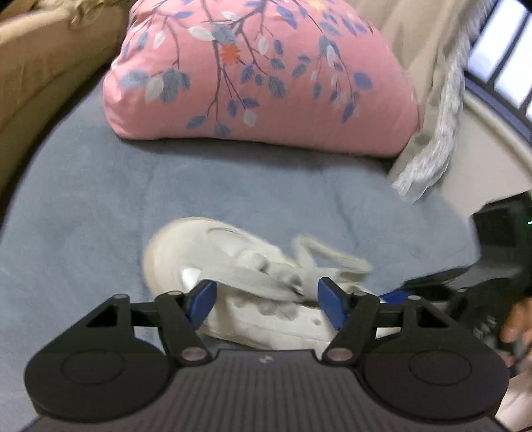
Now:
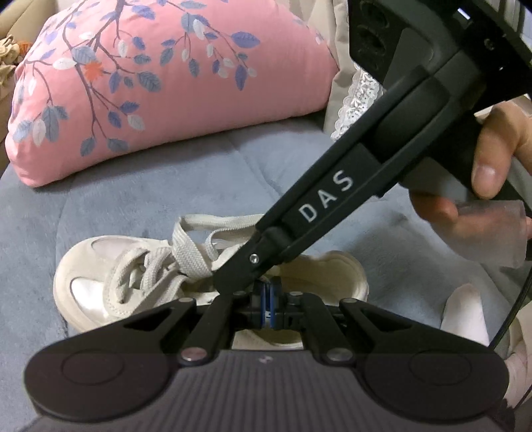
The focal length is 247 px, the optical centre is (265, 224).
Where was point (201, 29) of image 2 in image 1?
[332, 57]
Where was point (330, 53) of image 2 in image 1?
[417, 112]
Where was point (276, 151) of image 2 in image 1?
[350, 186]
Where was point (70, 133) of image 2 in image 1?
[185, 103]
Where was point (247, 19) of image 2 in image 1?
[369, 61]
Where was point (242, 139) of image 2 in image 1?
[324, 163]
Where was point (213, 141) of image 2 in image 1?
[299, 156]
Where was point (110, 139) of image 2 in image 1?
[219, 123]
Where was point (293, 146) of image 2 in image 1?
[364, 186]
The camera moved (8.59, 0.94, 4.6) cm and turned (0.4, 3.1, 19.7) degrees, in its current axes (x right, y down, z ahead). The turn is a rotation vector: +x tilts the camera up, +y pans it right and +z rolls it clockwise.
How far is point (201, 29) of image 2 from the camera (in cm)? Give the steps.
In image 1: (332, 57)
Lens distortion: too large to triangulate
Depth: about 25.9 cm
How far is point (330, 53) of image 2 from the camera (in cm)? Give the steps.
In image 1: (417, 112)
Lens distortion: too large to triangulate
Depth: about 43.3 cm
